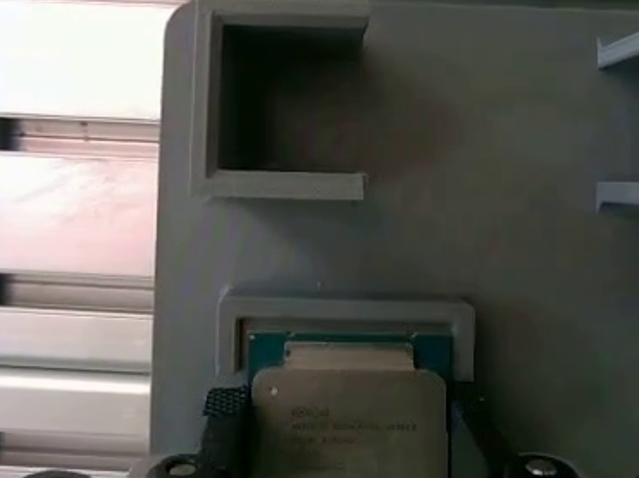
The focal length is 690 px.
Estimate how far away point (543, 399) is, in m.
0.165
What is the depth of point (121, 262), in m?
0.174
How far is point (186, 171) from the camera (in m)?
0.168
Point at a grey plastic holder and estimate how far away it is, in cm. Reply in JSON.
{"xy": [252, 43], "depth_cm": 15.0}
